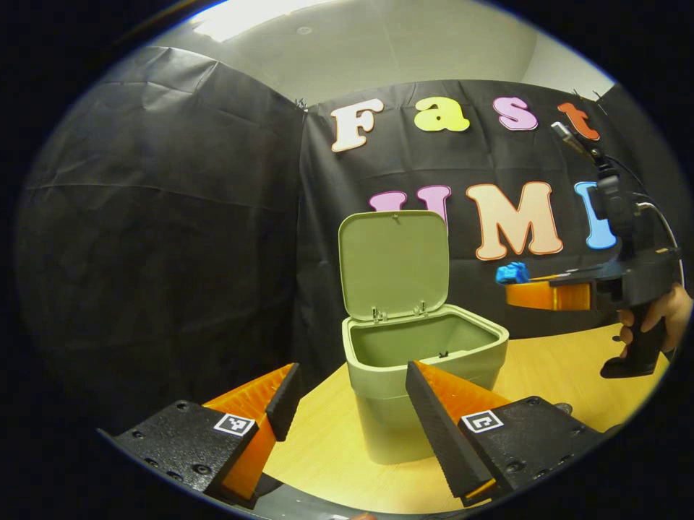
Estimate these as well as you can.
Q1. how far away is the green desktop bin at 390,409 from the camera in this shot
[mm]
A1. 203mm

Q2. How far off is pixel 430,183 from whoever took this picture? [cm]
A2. 74.9cm

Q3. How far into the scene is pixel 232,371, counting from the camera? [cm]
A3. 55.4cm

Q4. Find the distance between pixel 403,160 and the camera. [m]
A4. 0.787m

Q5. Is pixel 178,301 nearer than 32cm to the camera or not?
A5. no

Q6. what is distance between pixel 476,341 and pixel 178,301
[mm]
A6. 627mm

